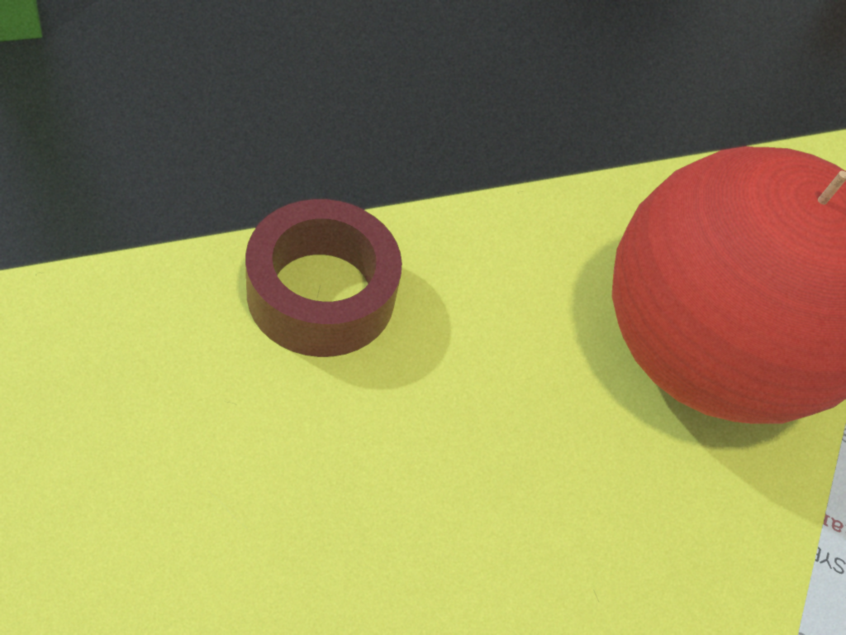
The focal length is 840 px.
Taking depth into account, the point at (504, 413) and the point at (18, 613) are 143 millimeters apart.
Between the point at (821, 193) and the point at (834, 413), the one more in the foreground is the point at (821, 193).
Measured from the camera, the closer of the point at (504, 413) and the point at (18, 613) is the point at (18, 613).
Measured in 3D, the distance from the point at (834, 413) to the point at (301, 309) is 179 millimeters.
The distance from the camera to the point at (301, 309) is 248 millimeters.
